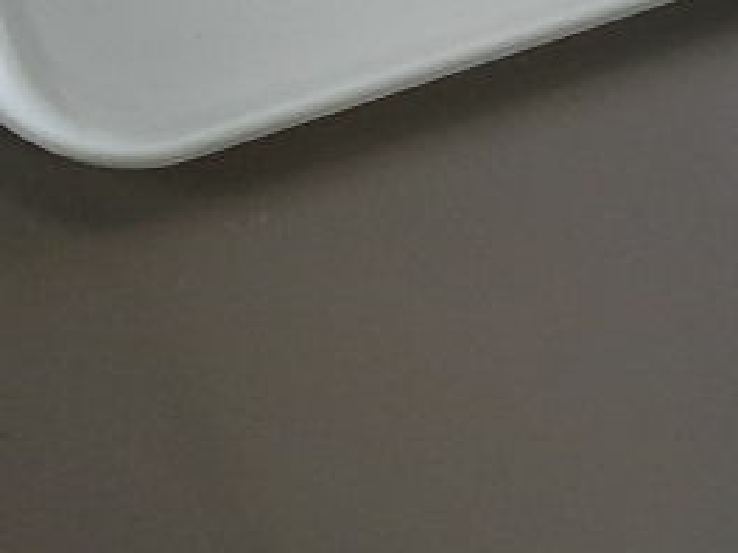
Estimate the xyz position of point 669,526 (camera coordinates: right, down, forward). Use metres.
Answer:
(0.058, 0.048, 0.245)

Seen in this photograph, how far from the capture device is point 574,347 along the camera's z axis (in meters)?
0.254

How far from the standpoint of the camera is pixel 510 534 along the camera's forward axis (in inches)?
9.64

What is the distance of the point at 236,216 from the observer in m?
0.259

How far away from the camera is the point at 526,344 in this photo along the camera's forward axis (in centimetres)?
25.4

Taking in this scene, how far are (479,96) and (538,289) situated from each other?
42 millimetres

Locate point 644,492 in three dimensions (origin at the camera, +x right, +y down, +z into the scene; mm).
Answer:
(53, 42, 247)

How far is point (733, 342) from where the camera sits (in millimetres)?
255

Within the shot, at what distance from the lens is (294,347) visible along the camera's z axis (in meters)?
0.253

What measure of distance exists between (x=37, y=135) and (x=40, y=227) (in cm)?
1.8

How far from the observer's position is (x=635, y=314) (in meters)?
0.256

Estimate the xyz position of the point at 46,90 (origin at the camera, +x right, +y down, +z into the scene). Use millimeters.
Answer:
(-62, -36, 264)

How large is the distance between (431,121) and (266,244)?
0.137 feet

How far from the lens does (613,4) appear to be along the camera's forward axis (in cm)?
26.4

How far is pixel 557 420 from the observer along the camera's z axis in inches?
9.86

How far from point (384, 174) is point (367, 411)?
4.8 centimetres

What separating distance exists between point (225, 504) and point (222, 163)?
0.219 ft

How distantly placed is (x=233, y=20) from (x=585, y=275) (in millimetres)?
88
